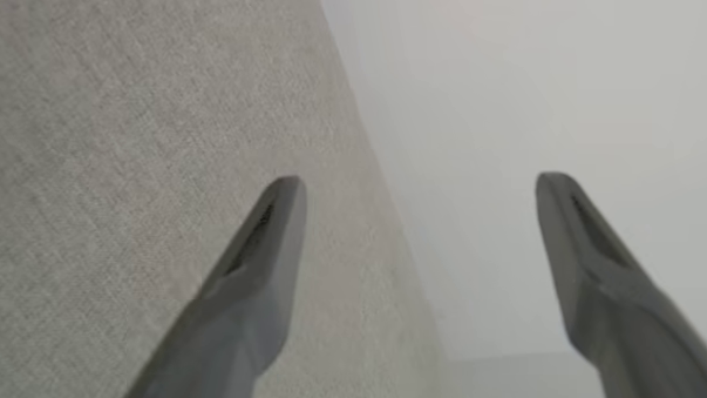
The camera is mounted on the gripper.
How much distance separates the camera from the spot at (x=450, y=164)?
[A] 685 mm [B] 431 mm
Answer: [A]
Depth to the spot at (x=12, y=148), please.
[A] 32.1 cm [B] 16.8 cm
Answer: [B]
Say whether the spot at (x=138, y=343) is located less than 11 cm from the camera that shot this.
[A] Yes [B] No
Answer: [B]
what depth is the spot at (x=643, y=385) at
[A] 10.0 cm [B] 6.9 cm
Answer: [B]
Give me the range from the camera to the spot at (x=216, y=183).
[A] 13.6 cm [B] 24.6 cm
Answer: [B]
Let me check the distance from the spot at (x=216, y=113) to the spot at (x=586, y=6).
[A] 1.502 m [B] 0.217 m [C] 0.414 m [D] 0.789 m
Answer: [C]
